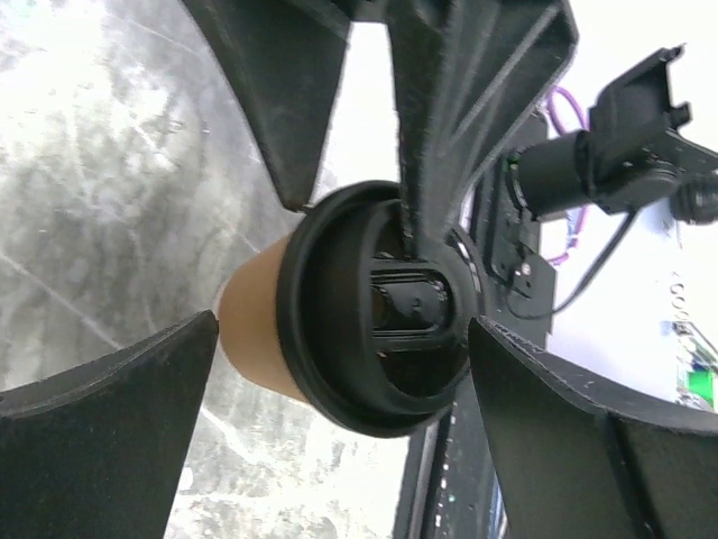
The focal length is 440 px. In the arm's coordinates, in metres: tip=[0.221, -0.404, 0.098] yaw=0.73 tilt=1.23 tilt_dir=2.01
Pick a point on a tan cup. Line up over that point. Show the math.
Tan cup: at (248, 302)
Going straight down, the gripper lands at: (340, 324)
Offset right in the picture ≈ -0.021 m
Offset up in the picture ≈ 0.008 m
Picture right, in the arm's axes = (cos(yaw), sin(yaw)) = (cos(0.73), sin(0.73)) = (0.745, 0.667)
Picture up, in the arm's axes = (-sin(yaw), cos(yaw)) = (-0.667, 0.745)
Move = offset right × picture right + offset up × picture up = -0.021 × (0.745, 0.667) + 0.008 × (-0.667, 0.745) = (-0.021, -0.008) m
Goal = tip + move = (0.221, -0.404) + (-0.021, -0.008) = (0.200, -0.412) m
Length of the move = √((-0.021)² + (-0.008)²) = 0.022 m
Lined up to begin with (within 0.02 m)? 0.022 ≥ 0.02, so no
